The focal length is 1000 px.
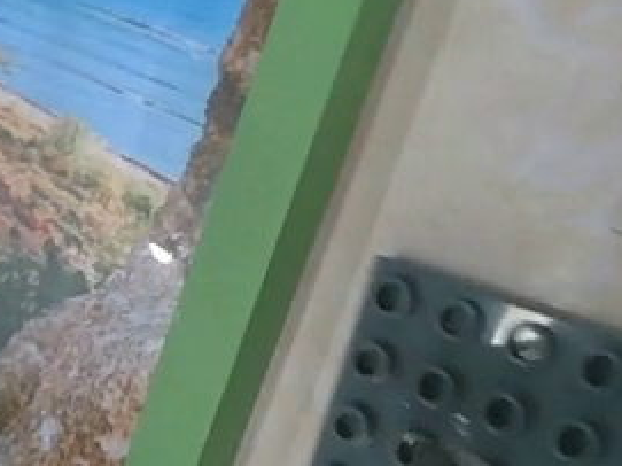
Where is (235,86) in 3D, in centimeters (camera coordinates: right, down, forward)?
(-2.0, -3.8, 26.1)

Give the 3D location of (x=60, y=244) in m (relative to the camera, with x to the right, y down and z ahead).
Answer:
(-0.073, 0.003, 0.284)

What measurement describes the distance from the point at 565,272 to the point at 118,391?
0.402 feet

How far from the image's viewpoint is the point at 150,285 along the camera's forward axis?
0.270m

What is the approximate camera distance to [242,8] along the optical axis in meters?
0.262

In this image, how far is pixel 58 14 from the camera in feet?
0.945

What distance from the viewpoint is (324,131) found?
0.247 m

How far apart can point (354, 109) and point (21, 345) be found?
0.122 m

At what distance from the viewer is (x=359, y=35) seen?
0.804 ft

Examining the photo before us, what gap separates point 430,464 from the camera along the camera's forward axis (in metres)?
0.141

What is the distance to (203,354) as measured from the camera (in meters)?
0.256

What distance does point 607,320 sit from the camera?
22.7cm

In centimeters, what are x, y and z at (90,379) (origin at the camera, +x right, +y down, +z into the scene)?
(-6.3, 4.2, 27.7)

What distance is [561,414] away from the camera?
22.6cm

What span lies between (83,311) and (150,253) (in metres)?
0.028
